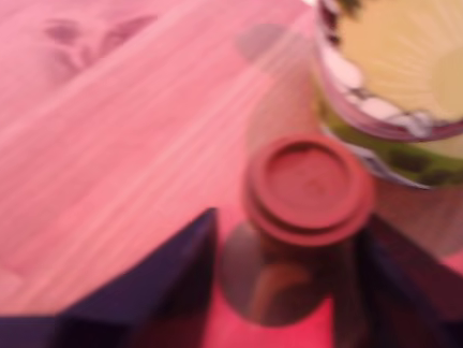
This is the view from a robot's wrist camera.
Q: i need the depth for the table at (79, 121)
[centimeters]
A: 16.1
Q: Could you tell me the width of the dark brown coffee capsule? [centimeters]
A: 3.1
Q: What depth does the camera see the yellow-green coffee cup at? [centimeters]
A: 11.0
